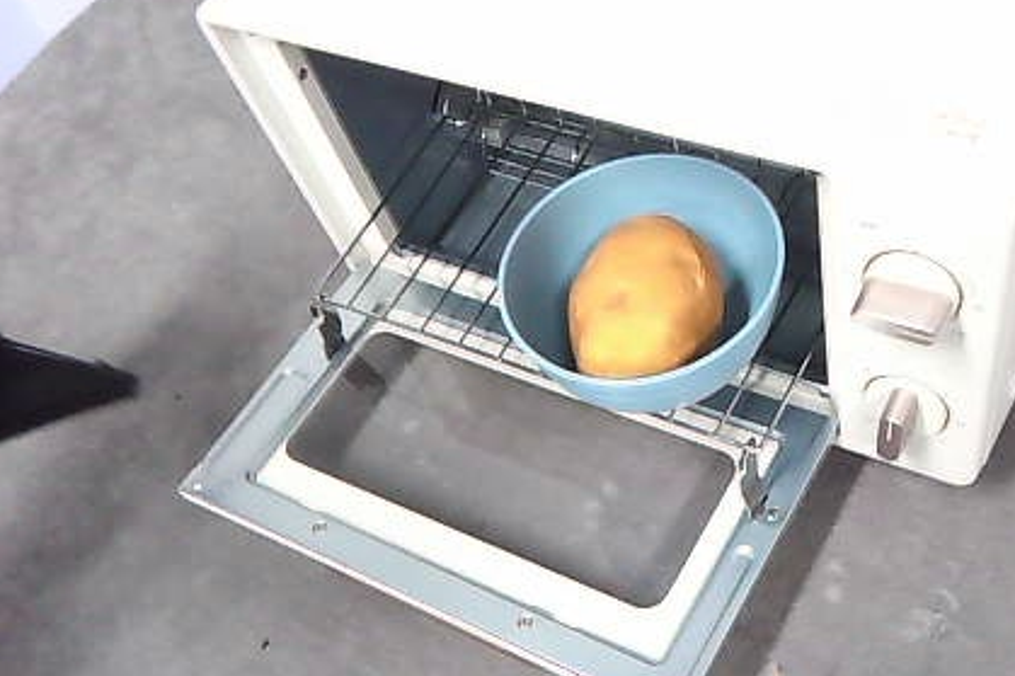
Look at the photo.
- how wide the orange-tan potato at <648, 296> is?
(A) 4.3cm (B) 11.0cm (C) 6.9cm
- (C)
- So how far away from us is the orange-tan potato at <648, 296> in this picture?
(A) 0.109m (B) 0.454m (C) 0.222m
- (B)
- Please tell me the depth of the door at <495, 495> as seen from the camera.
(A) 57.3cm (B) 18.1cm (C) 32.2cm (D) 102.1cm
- (A)
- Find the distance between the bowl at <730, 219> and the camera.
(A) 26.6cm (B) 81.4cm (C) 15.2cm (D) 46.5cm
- (D)
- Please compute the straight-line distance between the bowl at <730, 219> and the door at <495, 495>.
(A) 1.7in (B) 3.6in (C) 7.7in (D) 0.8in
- (C)
